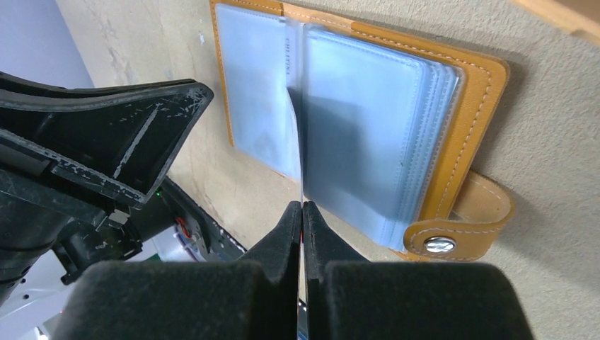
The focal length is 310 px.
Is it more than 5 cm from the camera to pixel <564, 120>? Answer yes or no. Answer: yes
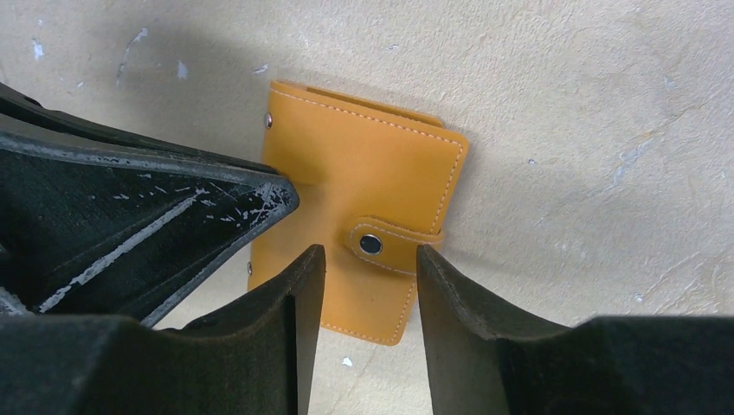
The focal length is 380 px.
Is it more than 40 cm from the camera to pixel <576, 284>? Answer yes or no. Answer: no
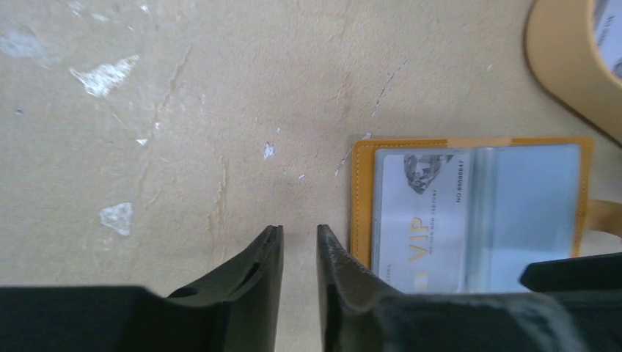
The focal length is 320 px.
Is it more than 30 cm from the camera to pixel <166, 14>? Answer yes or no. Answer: no
